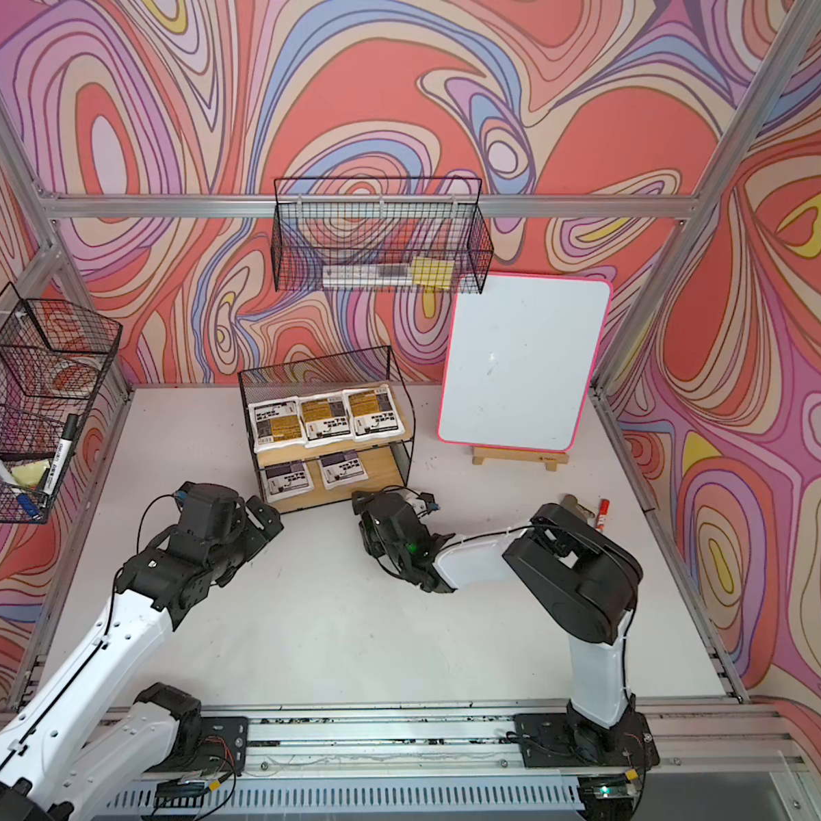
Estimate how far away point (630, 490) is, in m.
1.047
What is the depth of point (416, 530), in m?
0.765
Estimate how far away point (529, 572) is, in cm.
52.5
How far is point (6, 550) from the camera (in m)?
0.845
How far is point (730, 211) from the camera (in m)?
0.863
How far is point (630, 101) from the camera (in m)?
0.809
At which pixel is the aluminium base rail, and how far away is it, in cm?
(250, 763), 73.8 cm
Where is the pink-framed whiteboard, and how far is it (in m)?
(523, 352), 0.954 m
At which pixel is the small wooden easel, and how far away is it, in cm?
(550, 459), 103.0 cm
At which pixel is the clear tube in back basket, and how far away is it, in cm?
(343, 274), 83.1 cm
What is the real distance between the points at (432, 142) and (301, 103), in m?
0.231
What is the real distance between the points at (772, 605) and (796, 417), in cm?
28.9
